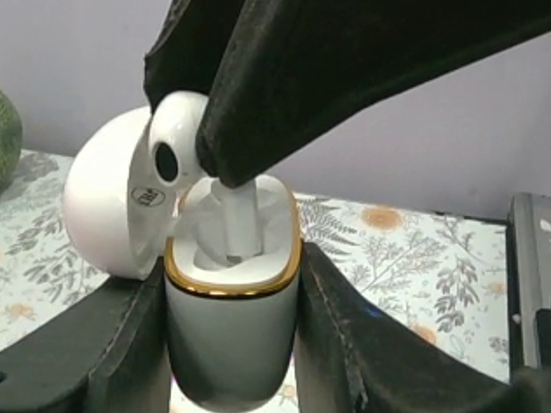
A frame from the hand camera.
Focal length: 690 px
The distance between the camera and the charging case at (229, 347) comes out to 108 mm.
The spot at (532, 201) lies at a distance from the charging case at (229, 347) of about 699 mm.
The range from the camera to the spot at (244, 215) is 116 mm.
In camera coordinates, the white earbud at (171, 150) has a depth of 107 mm.
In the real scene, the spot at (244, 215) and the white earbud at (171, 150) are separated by 17 mm, point to point.
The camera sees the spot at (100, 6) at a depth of 749 mm.
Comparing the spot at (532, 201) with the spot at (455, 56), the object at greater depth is the spot at (532, 201).
